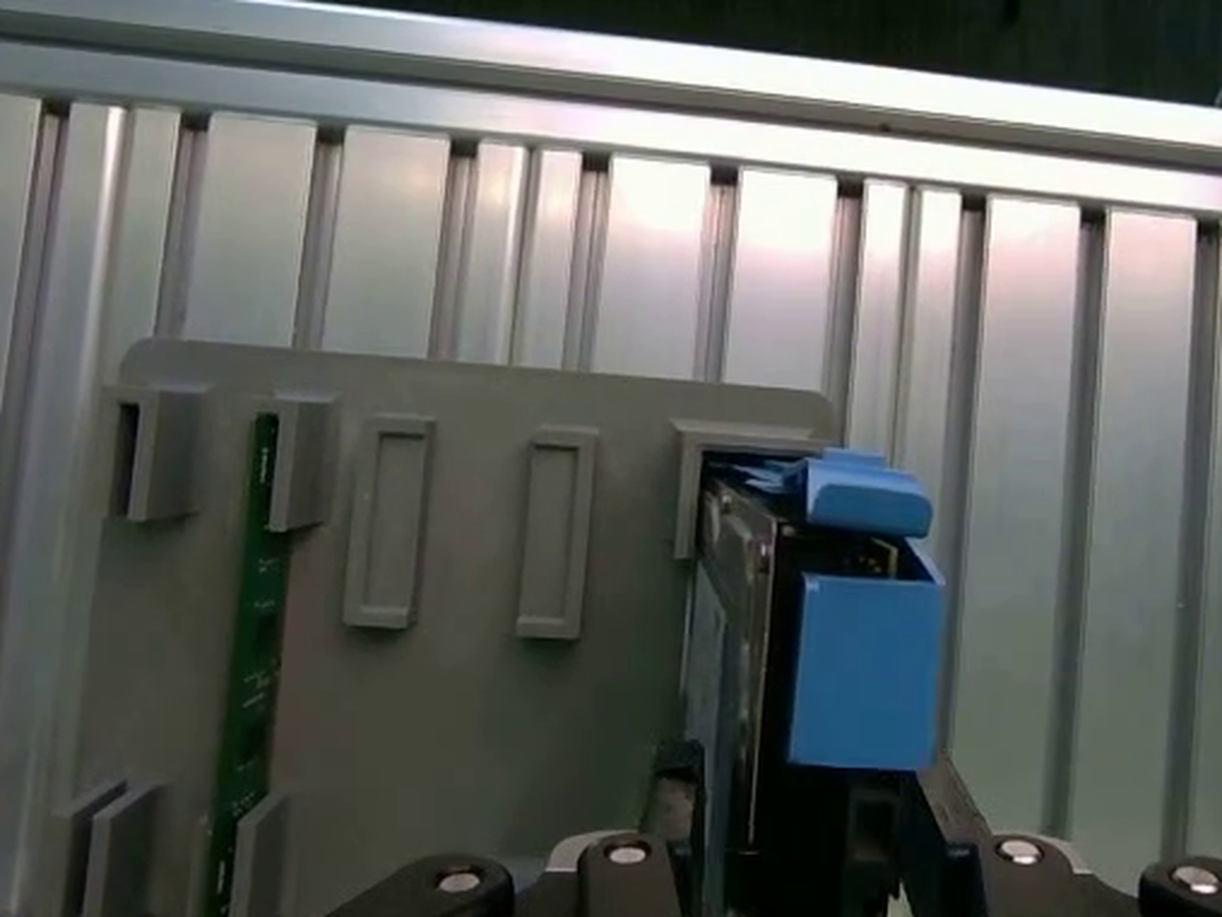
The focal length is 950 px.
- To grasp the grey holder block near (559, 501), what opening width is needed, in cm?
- 1.8 cm.
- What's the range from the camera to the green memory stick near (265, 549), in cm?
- 25.1 cm.
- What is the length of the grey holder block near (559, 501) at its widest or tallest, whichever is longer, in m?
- 0.058 m.
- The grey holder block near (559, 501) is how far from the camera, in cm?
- 26.9 cm.
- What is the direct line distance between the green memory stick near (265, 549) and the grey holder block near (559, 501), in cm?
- 7.8 cm.
